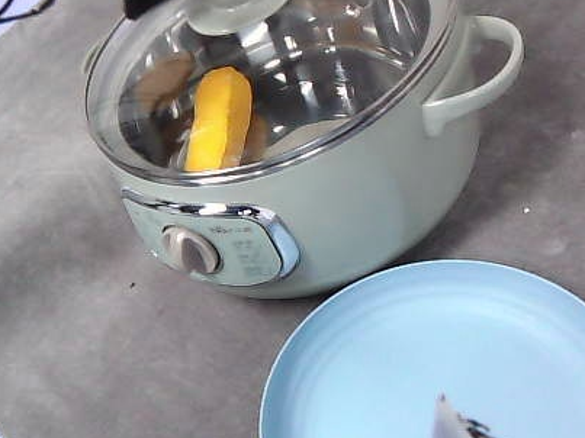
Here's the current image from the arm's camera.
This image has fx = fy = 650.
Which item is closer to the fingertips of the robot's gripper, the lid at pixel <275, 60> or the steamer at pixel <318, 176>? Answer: steamer
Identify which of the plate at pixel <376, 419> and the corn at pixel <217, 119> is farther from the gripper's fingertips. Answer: corn
